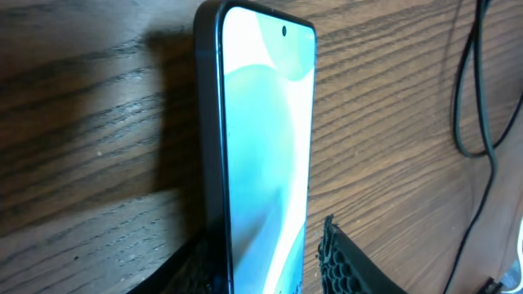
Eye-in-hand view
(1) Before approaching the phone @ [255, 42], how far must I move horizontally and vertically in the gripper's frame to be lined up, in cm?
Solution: Shift 0.1 centimetres to the left and 6.6 centimetres up.
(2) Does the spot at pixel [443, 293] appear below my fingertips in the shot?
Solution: Yes.
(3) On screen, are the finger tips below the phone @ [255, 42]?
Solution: Yes.
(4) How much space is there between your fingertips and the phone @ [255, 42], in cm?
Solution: About 6.7 centimetres straight-line.
